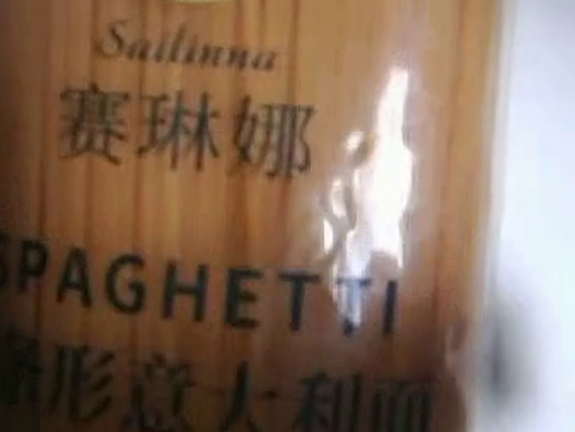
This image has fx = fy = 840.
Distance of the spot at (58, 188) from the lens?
4.2 inches

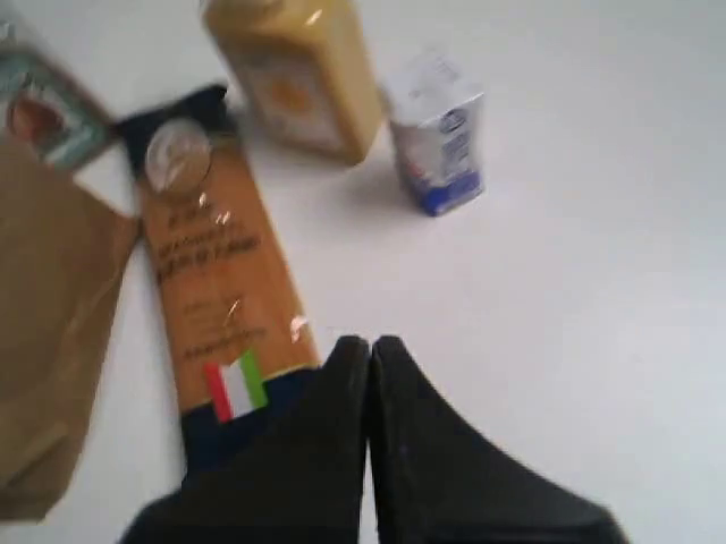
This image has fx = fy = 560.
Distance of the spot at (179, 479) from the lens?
13.0 inches

